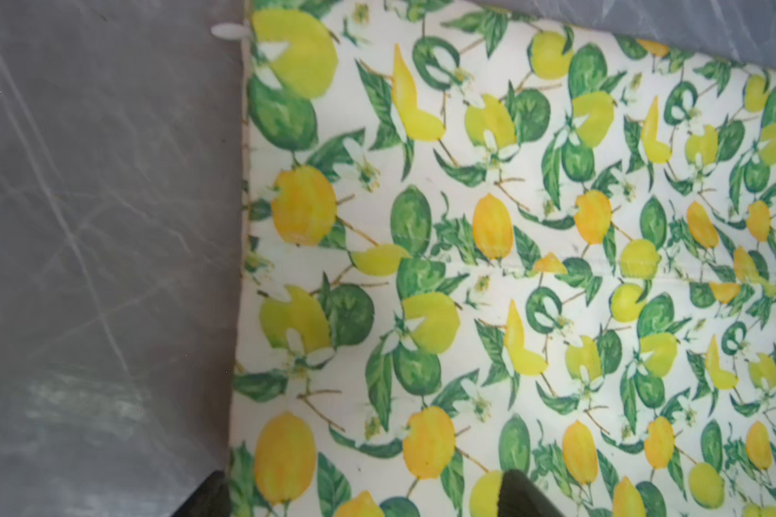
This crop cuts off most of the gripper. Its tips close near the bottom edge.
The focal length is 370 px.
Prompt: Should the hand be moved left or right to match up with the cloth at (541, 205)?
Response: Right.

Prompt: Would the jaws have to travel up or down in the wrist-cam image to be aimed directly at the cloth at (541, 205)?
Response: Up.

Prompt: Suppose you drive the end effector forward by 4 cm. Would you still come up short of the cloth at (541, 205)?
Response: Yes.

